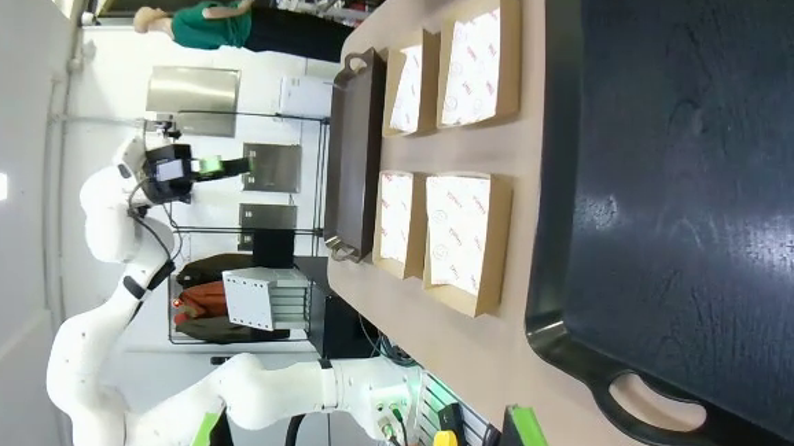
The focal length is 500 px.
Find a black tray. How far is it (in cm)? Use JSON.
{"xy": [664, 260], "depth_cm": 28.9}
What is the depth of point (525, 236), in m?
0.454
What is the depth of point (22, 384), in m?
3.112
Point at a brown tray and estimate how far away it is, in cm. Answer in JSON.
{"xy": [356, 232], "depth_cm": 95.2}
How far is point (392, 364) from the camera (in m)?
1.061
